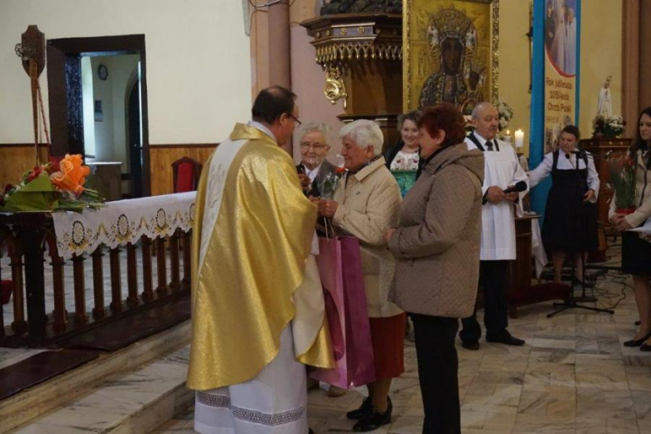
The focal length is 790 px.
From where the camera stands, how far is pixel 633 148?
16.3 feet

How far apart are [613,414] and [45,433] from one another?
108 inches

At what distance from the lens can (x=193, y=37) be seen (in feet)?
30.2

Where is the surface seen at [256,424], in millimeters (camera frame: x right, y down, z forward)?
(-289, 869, 3330)

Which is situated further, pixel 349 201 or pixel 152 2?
pixel 152 2

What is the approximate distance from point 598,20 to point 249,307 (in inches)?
404

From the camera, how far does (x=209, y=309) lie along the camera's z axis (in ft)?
10.9

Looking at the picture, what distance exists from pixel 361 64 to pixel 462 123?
4.62 meters

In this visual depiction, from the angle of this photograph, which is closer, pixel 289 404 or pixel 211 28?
pixel 289 404

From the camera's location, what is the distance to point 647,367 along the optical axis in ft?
16.0

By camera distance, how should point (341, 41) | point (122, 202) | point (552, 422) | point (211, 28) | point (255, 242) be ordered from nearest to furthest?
point (255, 242) → point (552, 422) → point (122, 202) → point (341, 41) → point (211, 28)

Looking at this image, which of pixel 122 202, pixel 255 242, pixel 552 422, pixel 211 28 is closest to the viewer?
pixel 255 242

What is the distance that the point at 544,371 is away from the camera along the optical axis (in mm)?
4793

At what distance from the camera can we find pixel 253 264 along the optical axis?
10.8 ft

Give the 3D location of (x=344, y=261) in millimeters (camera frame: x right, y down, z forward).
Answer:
(84, 200, 3551)

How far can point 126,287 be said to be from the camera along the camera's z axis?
636 cm

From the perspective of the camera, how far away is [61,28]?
9.73 metres

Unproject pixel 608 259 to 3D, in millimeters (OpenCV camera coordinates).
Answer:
(3261, 485, 9141)

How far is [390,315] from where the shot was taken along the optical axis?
3.72 meters

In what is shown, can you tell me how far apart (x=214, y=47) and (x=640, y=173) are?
5562 mm

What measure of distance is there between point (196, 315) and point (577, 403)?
214cm

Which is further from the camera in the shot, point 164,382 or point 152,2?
point 152,2

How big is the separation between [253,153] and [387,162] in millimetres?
2451
